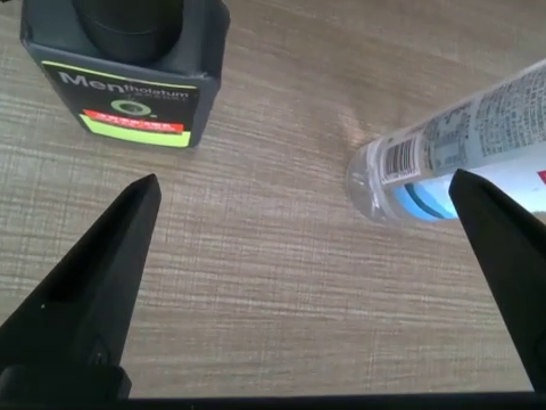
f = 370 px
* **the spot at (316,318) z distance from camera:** 23 cm.
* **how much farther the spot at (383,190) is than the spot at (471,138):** 6 cm.
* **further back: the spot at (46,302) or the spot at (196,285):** The spot at (196,285).
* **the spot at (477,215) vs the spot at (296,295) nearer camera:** The spot at (477,215).
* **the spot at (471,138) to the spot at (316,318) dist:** 14 cm.
